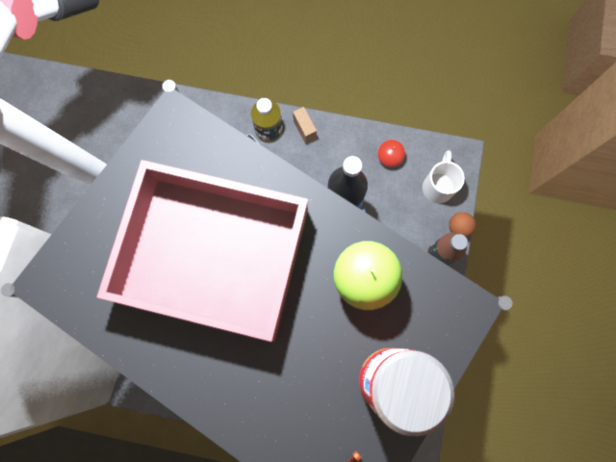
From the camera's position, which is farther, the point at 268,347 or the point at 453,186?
the point at 453,186

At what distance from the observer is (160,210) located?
0.566 meters

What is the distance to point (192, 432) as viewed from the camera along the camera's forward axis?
1.956 meters

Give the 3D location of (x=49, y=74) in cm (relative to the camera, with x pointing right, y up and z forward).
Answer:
(-61.7, 37.4, 123.2)

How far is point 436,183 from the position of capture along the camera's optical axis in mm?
1167

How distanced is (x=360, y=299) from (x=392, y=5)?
2.147 m

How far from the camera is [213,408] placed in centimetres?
52.7

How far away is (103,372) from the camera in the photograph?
39.57 inches

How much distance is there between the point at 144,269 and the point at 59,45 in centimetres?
215.1

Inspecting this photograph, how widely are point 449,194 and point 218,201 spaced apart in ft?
2.170

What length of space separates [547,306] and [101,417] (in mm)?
1785

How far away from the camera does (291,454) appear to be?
51.7 cm

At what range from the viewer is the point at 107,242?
56.3 centimetres

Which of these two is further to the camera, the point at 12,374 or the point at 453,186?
the point at 453,186

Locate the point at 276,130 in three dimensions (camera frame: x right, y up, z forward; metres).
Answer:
(-0.069, 0.222, 1.141)

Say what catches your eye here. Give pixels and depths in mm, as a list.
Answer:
- can [407, 390]: 412 mm
- box [304, 125]: 1142 mm
- ball [462, 223]: 1095 mm
- mug [443, 180]: 1169 mm

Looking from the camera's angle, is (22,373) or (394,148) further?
(394,148)

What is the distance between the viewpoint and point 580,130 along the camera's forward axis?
69.47 inches
